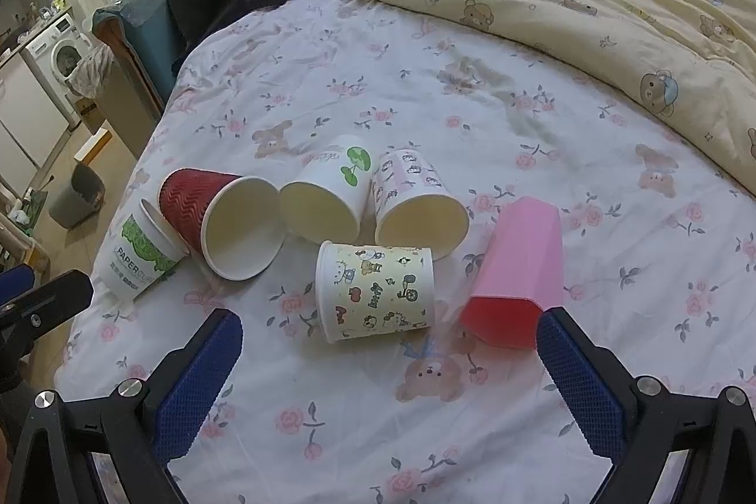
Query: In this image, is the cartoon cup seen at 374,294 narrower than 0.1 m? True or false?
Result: True.
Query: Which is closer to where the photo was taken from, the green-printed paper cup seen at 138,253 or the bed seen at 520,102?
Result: green-printed paper cup
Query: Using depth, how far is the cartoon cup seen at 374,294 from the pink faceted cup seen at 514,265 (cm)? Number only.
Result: 8.7
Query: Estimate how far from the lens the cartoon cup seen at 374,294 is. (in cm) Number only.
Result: 21.0
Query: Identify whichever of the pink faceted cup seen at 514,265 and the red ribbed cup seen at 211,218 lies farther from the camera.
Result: red ribbed cup
